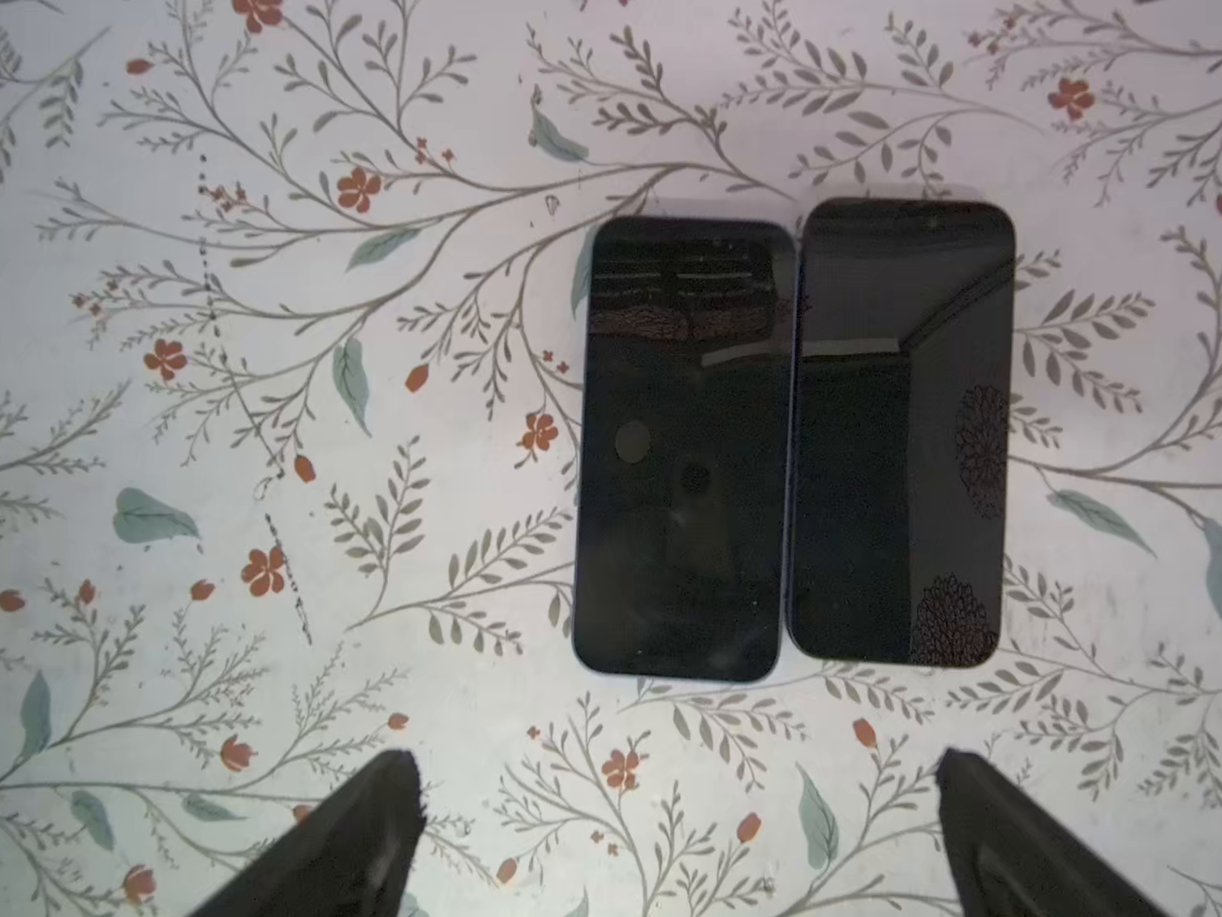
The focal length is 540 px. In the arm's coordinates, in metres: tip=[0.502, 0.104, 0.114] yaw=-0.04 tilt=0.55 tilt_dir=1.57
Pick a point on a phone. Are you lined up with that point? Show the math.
Phone: at (678, 573)
Going straight down, the gripper lands at: (688, 661)
Error right in the image ~ -0.004 m
Error up in the image ~ 0.028 m
Image right, in the arm's axes = (cos(yaw), sin(yaw)) = (cos(-0.04), sin(-0.04)) = (0.999, -0.040)
Image up, in the arm's axes = (-sin(yaw), cos(yaw)) = (0.040, 0.999)
Move = error right * image right + error up * image up = -0.004 * (0.999, -0.040) + 0.028 * (0.040, 0.999) = (-0.003, 0.028) m
New position = tip + move = (0.502, 0.104) + (-0.003, 0.028) = (0.499, 0.132) m
Length of the move = sqrt((-0.003)**2 + 0.028**2) = 0.028 m
Lined up (within 0.02 m)? 0.028 >= 0.02, so no
